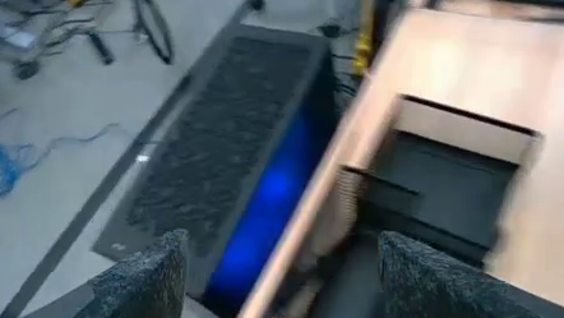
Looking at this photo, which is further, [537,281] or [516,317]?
[537,281]

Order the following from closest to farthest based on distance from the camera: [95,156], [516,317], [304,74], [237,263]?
[516,317] < [237,263] < [304,74] < [95,156]

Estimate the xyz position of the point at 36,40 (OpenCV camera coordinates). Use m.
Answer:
(-1.232, -0.596, 1.994)

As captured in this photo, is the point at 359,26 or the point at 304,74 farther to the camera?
the point at 359,26

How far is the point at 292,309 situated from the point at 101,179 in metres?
1.360

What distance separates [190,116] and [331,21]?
1.032 meters

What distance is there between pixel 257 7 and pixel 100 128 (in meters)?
0.855

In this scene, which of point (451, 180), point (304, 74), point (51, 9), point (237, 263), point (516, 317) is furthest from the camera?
point (51, 9)

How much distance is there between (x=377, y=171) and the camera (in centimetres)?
37.3

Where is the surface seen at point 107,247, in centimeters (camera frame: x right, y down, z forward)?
(-31.3, 15.8, 71.2)

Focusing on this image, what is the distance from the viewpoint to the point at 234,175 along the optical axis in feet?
2.461

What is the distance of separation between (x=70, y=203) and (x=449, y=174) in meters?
1.441

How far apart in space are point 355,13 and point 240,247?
1.283m

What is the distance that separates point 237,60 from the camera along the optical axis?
899 mm

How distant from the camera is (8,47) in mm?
1980

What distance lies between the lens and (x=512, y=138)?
32.0cm

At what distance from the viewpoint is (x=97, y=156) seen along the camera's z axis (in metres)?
1.552

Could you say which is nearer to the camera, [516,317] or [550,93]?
[516,317]

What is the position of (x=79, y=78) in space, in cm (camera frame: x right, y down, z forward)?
(-91.0, -36.2, 180.2)

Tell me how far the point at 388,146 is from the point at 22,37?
2223 millimetres

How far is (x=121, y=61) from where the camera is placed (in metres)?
1.811

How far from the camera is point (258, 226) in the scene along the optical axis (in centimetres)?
77.2

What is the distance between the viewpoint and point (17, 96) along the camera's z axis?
1811 mm
